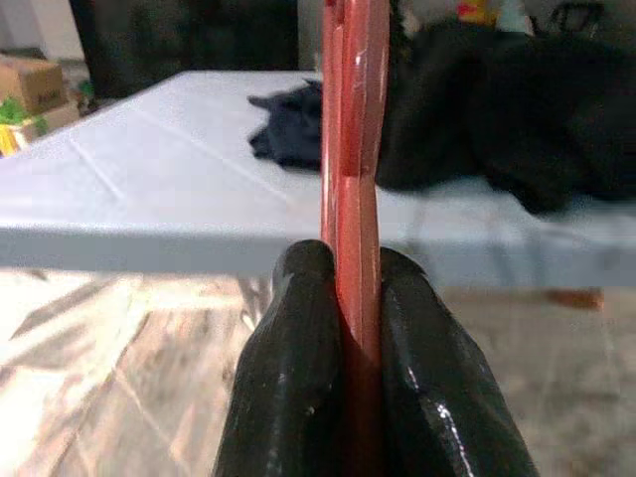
1. What depth does the camera see the surface at (411,130) at? Tell me briefly.
Maybe 32 cm.
2. What depth does the camera see the surface at (378,79) at? Tell me briefly.
Maybe 8 cm.
3. What depth does the camera see the surface at (95,384) at? Tell me briefly.
Maybe 98 cm.
4. What depth does the camera see the surface at (54,450) at? Tell me briefly.
Maybe 86 cm.
5. What depth does the camera see the surface at (445,266) at? Tell me briefly.
Maybe 30 cm.
6. What depth does the camera see the surface at (146,370) at? Tell me briefly.
Maybe 102 cm.
